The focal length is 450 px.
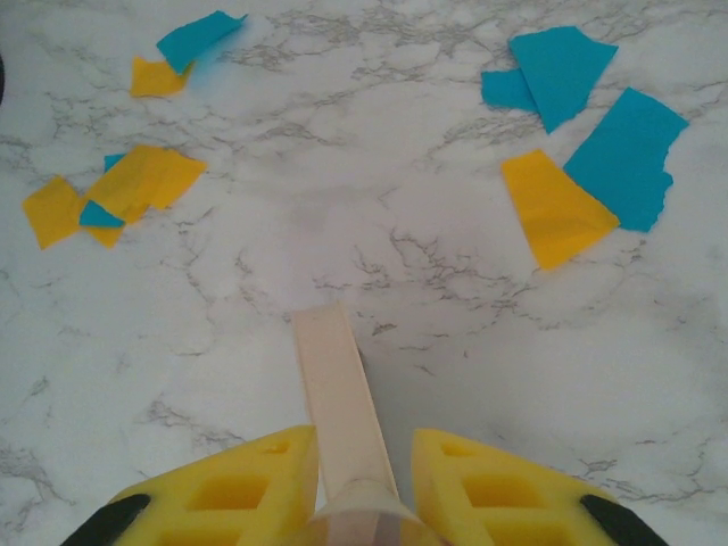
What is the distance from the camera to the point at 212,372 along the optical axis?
0.271 meters

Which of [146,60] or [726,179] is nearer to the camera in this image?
[726,179]

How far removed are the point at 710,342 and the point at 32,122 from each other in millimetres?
503

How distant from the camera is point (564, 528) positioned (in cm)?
5.7

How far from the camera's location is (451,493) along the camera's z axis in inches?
2.56

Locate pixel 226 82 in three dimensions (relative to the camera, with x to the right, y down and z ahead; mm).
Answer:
(-107, -152, 348)

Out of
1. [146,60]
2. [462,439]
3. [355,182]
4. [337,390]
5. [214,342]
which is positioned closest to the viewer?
[462,439]

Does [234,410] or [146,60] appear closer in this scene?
[234,410]

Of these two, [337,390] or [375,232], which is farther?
[375,232]

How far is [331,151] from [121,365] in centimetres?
19.7

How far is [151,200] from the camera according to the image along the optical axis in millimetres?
319

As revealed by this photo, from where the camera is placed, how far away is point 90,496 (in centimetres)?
25.7

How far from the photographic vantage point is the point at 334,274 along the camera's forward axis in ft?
0.918

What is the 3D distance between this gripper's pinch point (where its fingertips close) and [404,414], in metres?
0.159

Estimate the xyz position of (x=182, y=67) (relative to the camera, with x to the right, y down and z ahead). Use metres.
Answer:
(-0.145, -0.168, 0.357)

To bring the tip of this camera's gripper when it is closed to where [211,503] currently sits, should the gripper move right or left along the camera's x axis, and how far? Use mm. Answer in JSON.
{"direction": "left", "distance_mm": 25}

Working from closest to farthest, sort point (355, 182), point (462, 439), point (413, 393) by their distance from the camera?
point (462, 439) < point (413, 393) < point (355, 182)

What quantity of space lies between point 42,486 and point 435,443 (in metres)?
0.289

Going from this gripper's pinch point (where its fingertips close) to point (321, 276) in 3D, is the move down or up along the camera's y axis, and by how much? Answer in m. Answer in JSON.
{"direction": "up", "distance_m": 0.036}

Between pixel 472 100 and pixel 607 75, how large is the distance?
9.0 centimetres

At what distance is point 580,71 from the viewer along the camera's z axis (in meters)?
0.300

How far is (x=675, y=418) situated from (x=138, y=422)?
11.69 inches

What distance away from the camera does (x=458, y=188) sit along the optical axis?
286 mm

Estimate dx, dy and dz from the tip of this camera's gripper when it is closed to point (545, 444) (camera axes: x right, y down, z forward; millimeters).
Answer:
(93, 50, 136)

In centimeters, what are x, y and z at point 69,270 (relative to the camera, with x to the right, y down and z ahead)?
(-20.7, -0.5, 31.3)

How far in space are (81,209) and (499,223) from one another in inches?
11.70

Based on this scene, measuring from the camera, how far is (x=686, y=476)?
0.706ft
